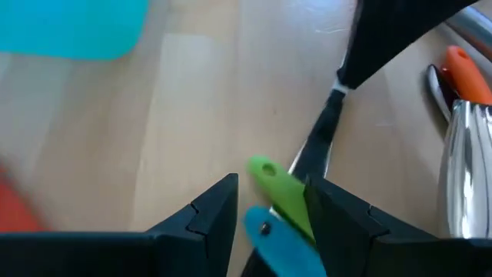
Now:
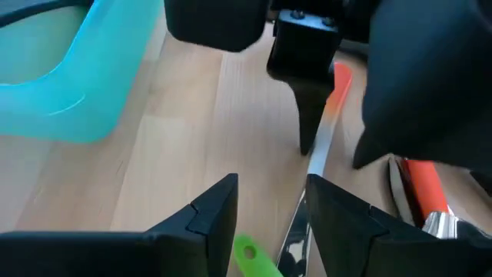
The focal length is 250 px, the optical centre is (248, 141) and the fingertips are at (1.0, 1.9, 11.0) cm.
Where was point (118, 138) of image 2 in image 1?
[138, 59]
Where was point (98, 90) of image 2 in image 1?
out of view
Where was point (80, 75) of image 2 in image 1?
out of view
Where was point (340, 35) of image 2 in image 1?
out of view
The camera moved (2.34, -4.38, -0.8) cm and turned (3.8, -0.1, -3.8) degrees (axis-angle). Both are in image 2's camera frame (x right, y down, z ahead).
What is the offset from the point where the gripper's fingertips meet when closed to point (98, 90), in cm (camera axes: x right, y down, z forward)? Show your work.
Same point in image 1: out of view, so can't triangulate
Estimated depth ≈ 13.2 cm
Right of the camera = (x - centre x) · depth / focal length = (98 - 248) · 13.2 / 250 = -7.9 cm
Down from the camera = (y - centre y) · depth / focal length = (90 - 141) · 13.2 / 250 = -2.7 cm
Offset = (right, down, depth) - fingertips = (-7.9, -2.7, 13.2) - (1.0, 1.9, 11.0) = (-8.9, -4.6, 2.2) cm
Between the fingers? no
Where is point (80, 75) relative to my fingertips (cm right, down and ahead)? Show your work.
Same point in image 1: out of view, so can't triangulate
Estimated depth ≈ 11.4 cm
Right of the camera ≈ -7.8 cm
Down from the camera ≈ -3.1 cm
Offset = (right, down, depth) - fingertips = (-7.8, -3.1, 11.4) - (1.0, 1.9, 11.0) = (-8.8, -5.0, 0.4) cm
Between the fingers? no
